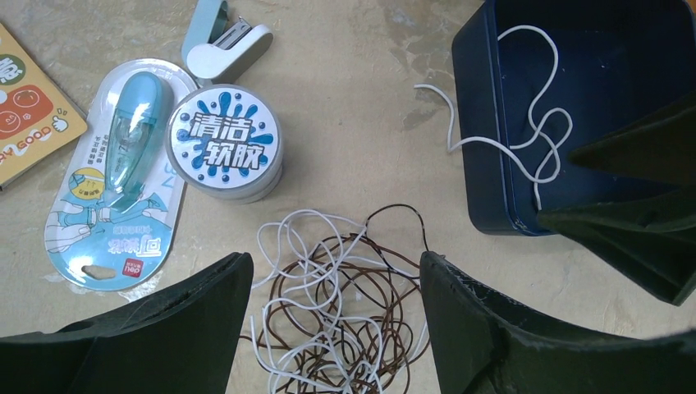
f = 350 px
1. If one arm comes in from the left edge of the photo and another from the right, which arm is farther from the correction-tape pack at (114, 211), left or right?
right
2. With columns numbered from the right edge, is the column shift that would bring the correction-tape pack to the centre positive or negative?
negative
